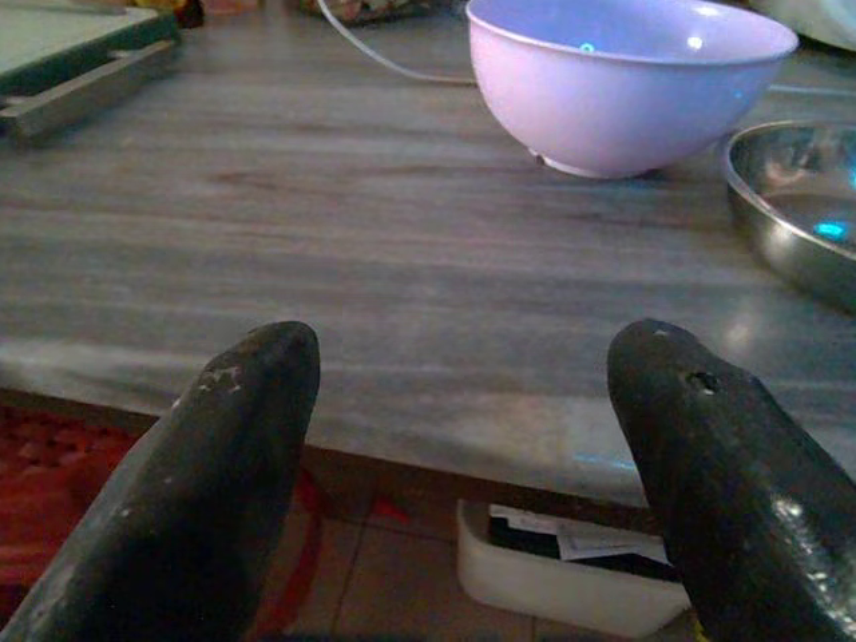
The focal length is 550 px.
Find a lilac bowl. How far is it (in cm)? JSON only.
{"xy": [621, 82], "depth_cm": 20.6}
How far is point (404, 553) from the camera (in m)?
0.791
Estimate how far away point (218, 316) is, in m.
0.196
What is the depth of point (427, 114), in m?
0.358
